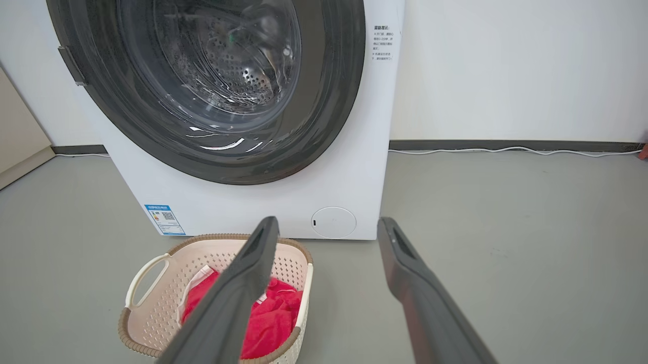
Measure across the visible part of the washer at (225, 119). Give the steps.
Real size ≈ 58.3 cm
Edge pixels: (89, 119), (390, 119)
Size in pixels = 390 − 89 = 301 px
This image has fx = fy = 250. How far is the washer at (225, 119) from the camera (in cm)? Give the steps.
Depth = focal length × real size ÷ size in pixels = 250 × 58.3 ÷ 301 = 48.4 cm
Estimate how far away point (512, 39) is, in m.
0.72
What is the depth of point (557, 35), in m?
0.71
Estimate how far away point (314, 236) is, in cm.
66.3
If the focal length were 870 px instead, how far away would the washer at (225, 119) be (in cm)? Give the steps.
Depth = focal length × real size ÷ size in pixels = 870 × 58.3 ÷ 301 = 168.5 cm
